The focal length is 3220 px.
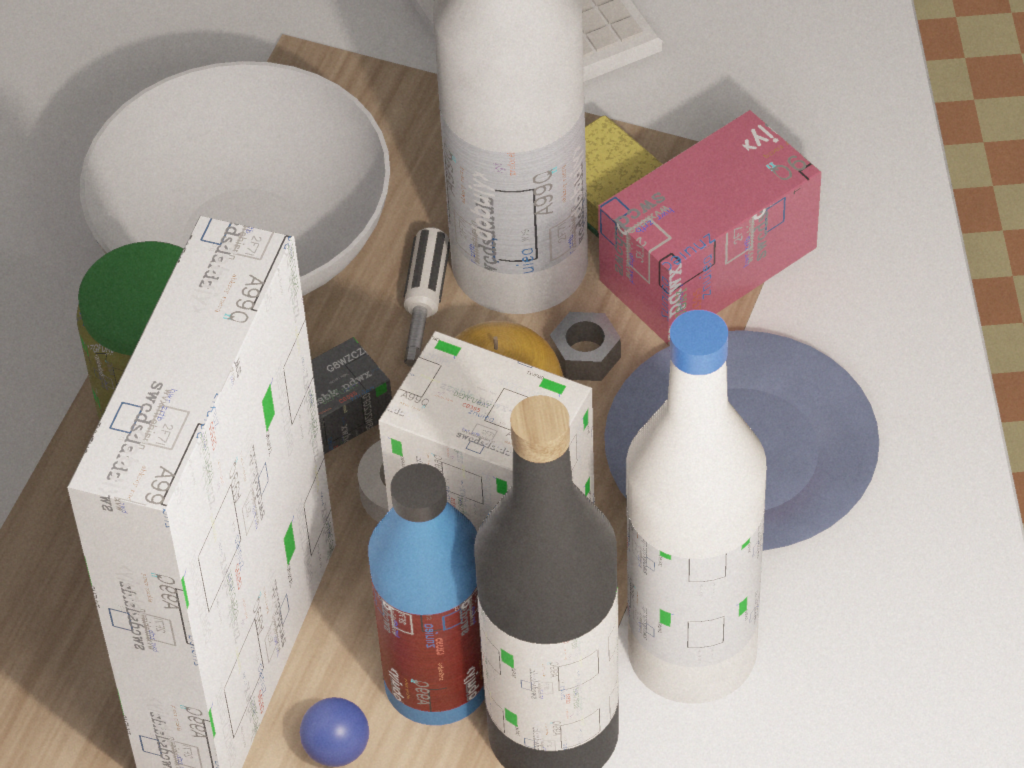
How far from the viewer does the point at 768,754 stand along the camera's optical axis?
1851 millimetres

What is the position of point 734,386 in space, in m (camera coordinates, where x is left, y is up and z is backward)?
(-0.138, -0.002, -2.004)

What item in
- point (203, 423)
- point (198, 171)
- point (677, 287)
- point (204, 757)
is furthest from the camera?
point (198, 171)

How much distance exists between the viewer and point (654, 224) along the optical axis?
6.536 ft

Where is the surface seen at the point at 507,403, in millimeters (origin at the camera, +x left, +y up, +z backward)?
(2, -11, -1783)

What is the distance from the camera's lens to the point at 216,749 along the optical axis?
1.79 meters

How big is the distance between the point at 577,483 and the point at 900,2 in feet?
1.79

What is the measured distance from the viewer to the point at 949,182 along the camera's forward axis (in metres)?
2.11

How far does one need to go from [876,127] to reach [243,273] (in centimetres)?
59.4

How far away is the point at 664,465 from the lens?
1.72 m

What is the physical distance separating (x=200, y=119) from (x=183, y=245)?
3.51 inches

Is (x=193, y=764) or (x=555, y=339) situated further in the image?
(x=555, y=339)

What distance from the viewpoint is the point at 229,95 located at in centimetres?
211.5

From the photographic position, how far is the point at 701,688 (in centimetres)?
186.0

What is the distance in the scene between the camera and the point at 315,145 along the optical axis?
2.11 metres

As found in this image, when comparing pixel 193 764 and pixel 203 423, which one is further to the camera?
pixel 193 764

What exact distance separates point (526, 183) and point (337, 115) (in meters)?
0.20

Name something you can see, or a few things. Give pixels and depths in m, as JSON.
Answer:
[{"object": "nut", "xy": [591, 332], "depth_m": 2.027}, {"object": "bottle", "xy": [548, 606], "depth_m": 1.692}]
